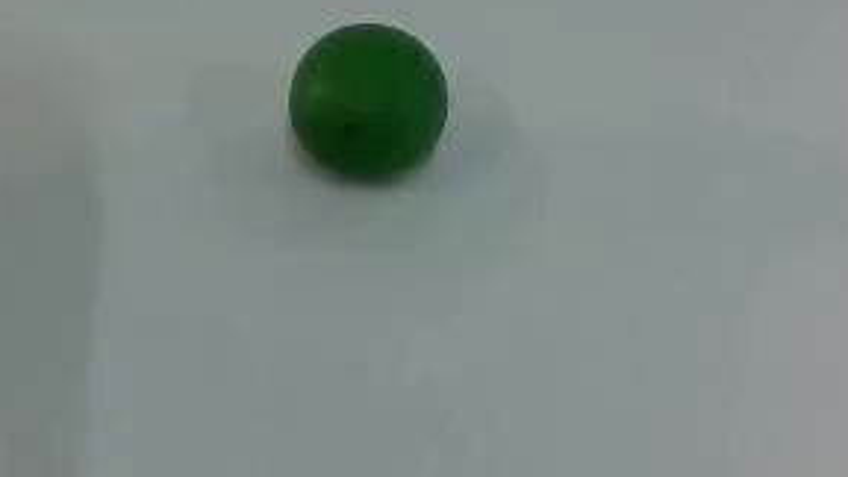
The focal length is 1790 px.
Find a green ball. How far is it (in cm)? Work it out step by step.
Pixel: (366, 86)
Opposite edges: (290, 103), (446, 103)
Size in the image = 446 - 290 = 156 px
Physical size ≈ 4.3 cm
Distance from the camera = focal length · physical size / size in the image = 1790 · 4.3 / 156 = 49.3 cm
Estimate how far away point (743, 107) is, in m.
0.53
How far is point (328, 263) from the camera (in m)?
0.49
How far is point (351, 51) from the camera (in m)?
0.50
